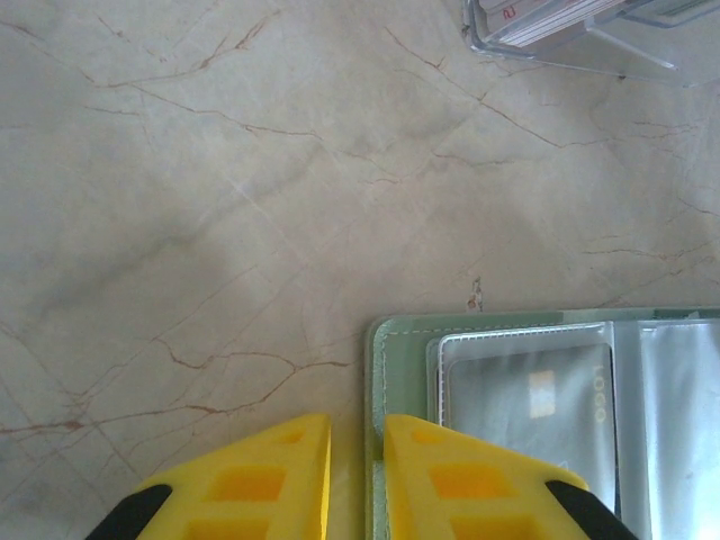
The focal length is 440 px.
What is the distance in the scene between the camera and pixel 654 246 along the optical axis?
0.144 m

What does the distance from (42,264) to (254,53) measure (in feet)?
0.187

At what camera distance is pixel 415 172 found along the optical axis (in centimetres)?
10.6

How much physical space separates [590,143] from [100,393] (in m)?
0.142

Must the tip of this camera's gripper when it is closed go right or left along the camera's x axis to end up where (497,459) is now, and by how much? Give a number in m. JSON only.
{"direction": "right", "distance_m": 0.022}

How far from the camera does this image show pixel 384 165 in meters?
0.103

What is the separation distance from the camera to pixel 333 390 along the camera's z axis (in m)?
0.096

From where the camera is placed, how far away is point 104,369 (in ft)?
0.255

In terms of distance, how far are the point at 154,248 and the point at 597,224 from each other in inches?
4.82

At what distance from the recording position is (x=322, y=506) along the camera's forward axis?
0.078 meters

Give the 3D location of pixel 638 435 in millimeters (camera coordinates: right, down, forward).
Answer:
(87, 50, 133)

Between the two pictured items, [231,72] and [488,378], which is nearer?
[231,72]

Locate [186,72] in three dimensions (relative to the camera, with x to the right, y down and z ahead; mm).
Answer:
(-32, -39, 85)

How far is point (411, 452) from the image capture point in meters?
0.072

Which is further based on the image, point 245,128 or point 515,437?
point 515,437

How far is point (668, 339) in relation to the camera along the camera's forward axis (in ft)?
0.473

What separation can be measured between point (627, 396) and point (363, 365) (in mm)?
89

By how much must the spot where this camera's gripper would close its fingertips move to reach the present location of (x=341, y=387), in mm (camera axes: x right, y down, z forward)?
(-3, -10, 4)

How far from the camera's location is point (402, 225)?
0.341ft

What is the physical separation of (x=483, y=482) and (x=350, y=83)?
0.276ft

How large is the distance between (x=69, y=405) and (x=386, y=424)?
0.185 feet

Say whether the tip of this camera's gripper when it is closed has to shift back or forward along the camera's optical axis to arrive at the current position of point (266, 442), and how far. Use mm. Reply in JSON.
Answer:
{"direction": "back", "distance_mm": 17}

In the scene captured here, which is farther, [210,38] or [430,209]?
[430,209]

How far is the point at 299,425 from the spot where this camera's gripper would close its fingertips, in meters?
0.016

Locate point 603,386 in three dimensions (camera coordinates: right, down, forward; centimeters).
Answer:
(7.3, 3.4, 12.9)
